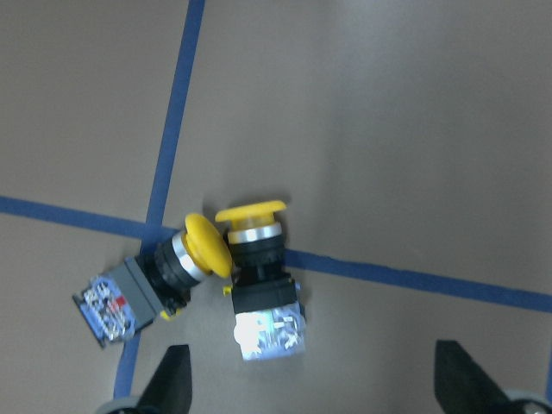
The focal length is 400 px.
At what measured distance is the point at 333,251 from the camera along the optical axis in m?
0.233

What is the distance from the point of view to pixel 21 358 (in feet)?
0.783

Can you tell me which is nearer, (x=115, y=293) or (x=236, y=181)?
(x=115, y=293)

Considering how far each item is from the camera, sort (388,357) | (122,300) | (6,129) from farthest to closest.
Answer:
(6,129) > (388,357) > (122,300)

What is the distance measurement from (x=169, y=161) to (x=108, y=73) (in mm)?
68

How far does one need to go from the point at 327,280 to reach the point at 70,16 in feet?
0.749

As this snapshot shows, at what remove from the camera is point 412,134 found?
23.5 cm

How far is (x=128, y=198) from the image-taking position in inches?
9.50

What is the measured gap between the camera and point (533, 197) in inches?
9.02

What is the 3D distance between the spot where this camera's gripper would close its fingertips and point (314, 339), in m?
0.073

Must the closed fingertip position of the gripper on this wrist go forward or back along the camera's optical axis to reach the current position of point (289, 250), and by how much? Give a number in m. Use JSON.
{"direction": "forward", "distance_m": 0.074}

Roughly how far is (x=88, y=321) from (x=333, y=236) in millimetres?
140

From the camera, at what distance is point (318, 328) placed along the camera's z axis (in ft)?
0.758

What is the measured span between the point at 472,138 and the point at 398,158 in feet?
0.144

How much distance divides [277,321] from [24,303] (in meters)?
0.157

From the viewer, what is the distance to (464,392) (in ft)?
0.395

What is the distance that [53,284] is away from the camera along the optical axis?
240 millimetres

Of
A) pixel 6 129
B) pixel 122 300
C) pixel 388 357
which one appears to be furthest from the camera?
pixel 6 129

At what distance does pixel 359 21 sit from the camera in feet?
0.791

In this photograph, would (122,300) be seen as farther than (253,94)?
No

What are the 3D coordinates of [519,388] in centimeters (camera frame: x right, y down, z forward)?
(13.5, 10.1, 22.3)

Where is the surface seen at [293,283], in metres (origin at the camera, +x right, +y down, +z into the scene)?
(0.008, 0.039, 0.210)

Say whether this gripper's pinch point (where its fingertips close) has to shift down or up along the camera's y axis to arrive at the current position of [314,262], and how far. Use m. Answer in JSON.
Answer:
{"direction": "up", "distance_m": 0.026}

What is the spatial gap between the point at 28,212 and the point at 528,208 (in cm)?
29.7

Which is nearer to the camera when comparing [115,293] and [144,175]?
[115,293]

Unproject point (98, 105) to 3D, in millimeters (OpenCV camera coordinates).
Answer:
(-111, -63, 246)

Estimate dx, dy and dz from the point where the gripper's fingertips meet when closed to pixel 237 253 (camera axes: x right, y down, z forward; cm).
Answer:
(-3.3, -3.4, 4.6)
